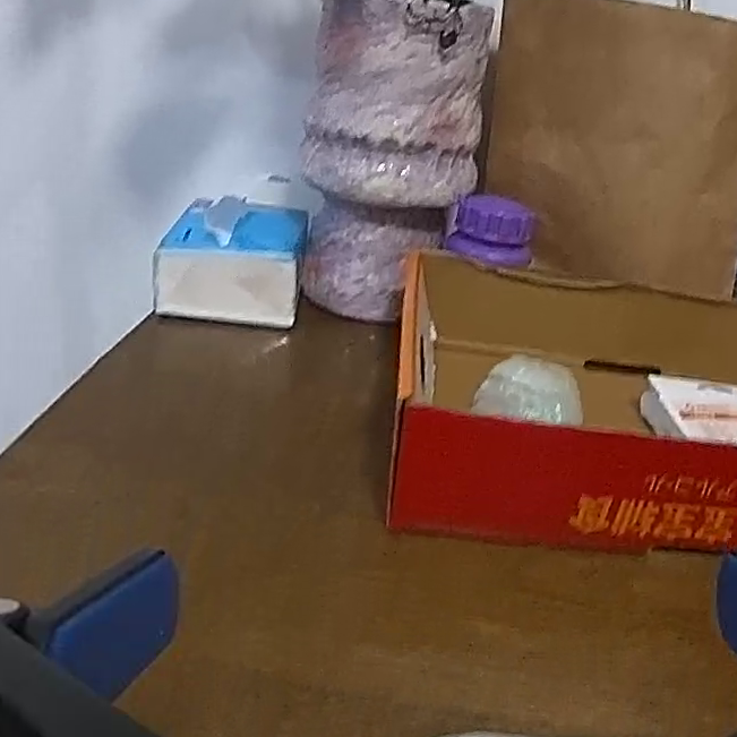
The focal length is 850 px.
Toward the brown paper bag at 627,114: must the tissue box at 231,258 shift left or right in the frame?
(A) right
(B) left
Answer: A
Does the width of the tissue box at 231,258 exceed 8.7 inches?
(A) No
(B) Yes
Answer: A
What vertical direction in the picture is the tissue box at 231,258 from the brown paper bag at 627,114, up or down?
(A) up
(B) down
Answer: B
